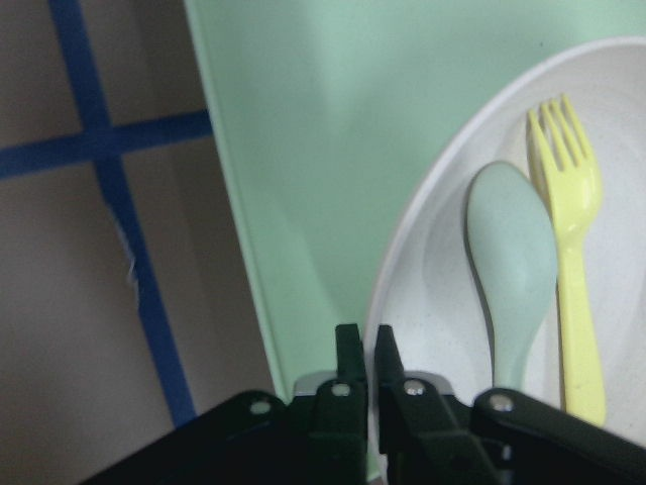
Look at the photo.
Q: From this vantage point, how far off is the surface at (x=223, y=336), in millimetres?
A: 212 millimetres from the camera.
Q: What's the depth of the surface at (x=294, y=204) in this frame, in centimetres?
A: 21.5 centimetres or so.
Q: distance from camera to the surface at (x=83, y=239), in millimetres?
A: It's 183 millimetres away.
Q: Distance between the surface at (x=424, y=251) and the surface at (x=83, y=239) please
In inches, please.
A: ~5.2 inches
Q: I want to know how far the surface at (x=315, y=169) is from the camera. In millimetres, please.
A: Roughly 216 millimetres.
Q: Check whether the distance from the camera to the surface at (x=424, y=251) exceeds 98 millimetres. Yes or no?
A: Yes.
